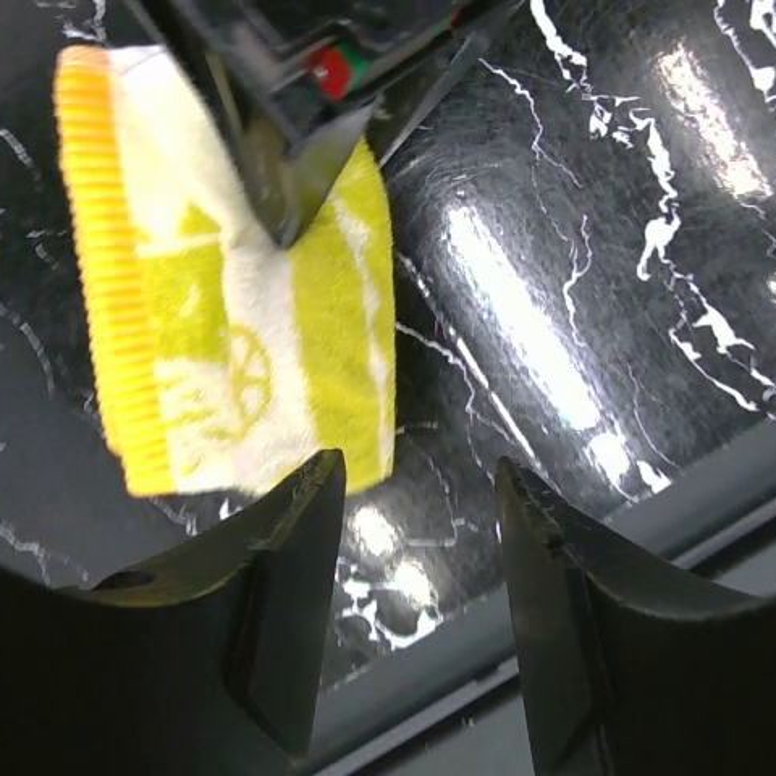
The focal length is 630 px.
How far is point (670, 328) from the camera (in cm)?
21.5
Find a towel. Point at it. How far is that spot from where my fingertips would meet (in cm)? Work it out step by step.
Where the fingertips would meet: pixel (419, 475), depth: about 14.9 cm
Towel: pixel (243, 356), depth: about 19.5 cm
Forward = object depth - fingertip depth = 19.5 - 14.9 = 4.6 cm
Right of the fingertips: about -5.5 cm
Down from the fingertips: about -3.1 cm
Distance = sqrt(forward^2 + right^2 + down^2) = sqrt(4.6^2 + (-5.5)^2 + (-3.1)^2) = 7.8 cm
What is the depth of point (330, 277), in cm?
19.0
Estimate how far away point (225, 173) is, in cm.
18.1
